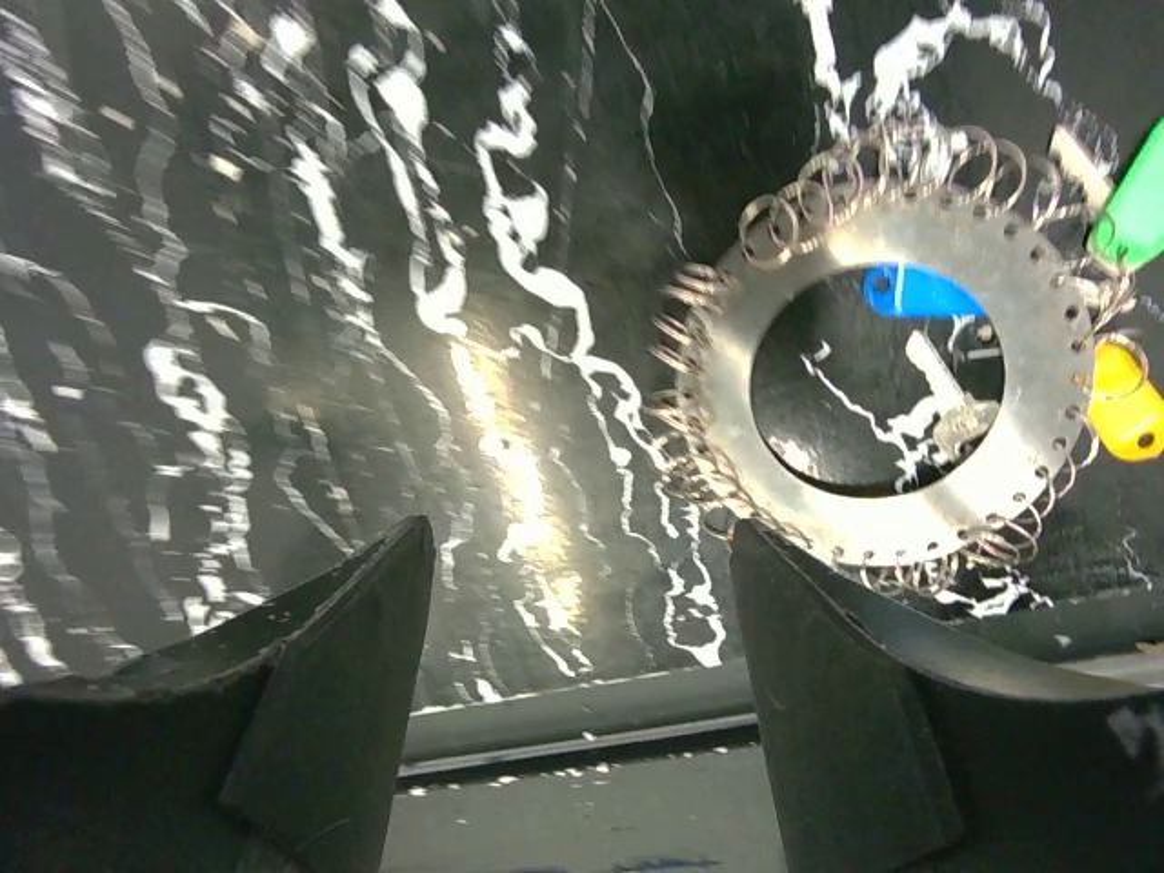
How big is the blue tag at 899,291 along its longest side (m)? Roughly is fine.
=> It's 0.03 m long.
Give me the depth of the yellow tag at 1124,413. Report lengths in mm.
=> It's about 245 mm away.
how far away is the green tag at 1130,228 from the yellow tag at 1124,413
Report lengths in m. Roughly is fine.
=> I'd say 0.06 m.
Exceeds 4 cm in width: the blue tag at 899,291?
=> No
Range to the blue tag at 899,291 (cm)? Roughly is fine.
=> The camera is 25 cm from the blue tag at 899,291.
